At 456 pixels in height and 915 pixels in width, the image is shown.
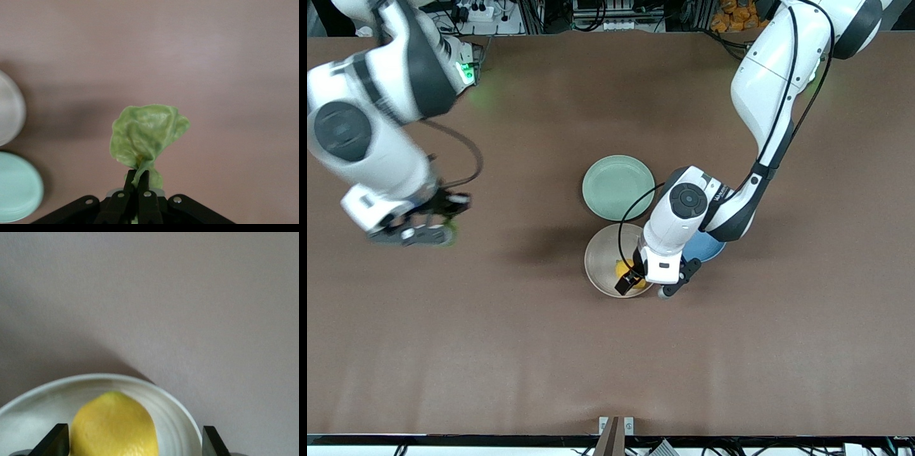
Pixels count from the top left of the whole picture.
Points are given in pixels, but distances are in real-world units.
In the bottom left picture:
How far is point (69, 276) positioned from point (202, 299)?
0.372ft

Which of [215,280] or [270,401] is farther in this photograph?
[270,401]

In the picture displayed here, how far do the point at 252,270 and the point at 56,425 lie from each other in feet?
0.701

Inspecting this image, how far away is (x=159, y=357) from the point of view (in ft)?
0.658

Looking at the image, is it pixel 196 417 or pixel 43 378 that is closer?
pixel 43 378

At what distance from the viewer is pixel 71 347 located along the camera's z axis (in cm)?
17.7

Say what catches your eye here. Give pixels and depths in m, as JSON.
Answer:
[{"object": "beige round plate", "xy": [181, 442], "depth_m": 0.201}, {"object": "yellow oval lemon", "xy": [114, 442], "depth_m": 0.133}]

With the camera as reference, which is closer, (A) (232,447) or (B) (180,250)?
(B) (180,250)

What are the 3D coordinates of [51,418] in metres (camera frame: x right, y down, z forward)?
(-0.075, 0.057, 0.171)

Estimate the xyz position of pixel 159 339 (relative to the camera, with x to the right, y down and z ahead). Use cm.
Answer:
(0.8, -0.4, 19.8)

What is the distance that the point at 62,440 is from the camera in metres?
0.139

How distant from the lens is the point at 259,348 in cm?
23.4

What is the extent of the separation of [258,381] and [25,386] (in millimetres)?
221

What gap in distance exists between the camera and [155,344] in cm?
19.8

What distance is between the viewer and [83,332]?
0.178 meters

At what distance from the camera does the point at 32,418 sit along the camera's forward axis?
0.165 meters

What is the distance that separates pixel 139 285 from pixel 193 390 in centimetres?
11.0

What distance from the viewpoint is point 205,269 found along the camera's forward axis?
0.204m
